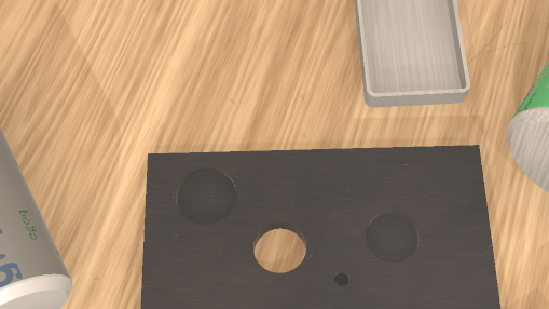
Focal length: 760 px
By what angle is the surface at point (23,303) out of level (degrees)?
90 deg.

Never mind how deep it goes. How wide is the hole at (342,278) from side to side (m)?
0.007 m.

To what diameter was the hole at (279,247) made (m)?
0.024 m.

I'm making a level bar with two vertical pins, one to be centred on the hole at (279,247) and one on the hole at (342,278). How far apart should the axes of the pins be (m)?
0.032 m.

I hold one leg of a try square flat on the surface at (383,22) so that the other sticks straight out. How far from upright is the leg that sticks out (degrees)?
0 deg.

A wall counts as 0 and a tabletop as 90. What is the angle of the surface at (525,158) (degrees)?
0 deg.

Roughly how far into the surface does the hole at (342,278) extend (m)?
0.004 m.

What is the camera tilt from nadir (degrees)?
23 deg.

